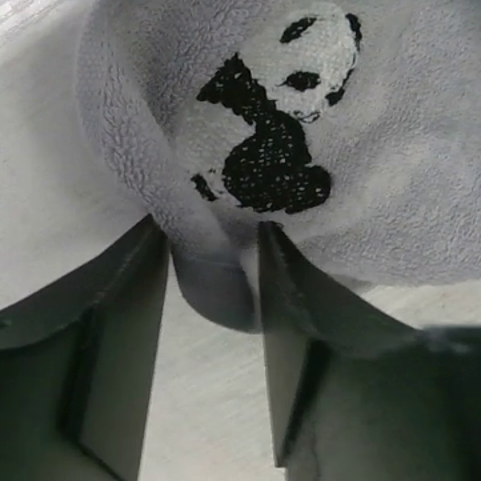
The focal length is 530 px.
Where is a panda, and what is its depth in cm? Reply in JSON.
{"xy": [241, 144], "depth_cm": 13.9}
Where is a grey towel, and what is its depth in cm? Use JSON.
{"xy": [384, 51], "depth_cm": 13.6}
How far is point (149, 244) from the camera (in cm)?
12.0
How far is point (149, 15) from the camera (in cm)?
12.5
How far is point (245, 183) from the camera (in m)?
0.143
